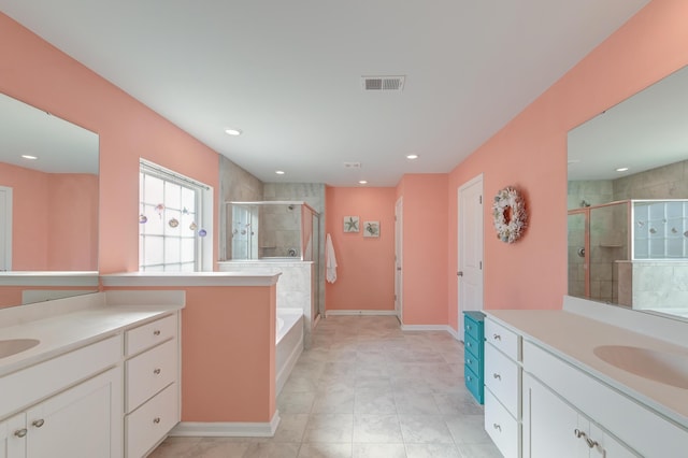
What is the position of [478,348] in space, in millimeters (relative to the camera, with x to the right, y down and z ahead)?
(1070, 951, 2383)

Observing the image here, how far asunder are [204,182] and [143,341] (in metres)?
1.97

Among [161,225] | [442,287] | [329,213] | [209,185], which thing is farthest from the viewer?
[329,213]

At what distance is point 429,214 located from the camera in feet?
14.8

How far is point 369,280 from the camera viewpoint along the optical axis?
18.2 feet

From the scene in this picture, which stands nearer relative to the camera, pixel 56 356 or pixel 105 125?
pixel 56 356

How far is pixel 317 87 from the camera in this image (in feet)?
6.70

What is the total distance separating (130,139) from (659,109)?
3081mm

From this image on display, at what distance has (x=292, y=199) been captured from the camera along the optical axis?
530cm

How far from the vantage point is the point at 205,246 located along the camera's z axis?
11.3 ft

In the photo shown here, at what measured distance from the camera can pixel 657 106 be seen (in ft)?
4.40

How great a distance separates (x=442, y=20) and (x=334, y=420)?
256cm

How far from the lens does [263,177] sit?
492cm

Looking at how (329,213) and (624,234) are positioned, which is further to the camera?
(329,213)

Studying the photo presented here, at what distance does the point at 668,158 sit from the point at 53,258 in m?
3.12

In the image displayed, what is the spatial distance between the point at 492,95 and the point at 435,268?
2.84 meters

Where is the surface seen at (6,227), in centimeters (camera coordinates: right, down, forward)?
(-168, -1, 149)

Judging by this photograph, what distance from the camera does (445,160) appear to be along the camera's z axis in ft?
12.6

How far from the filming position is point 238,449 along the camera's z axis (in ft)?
6.12

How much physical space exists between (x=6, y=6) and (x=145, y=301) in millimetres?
1633

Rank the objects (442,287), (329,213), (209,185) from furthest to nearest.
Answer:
(329,213), (442,287), (209,185)

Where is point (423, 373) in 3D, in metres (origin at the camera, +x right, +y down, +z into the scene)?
(0.78, 1.44, 2.98)
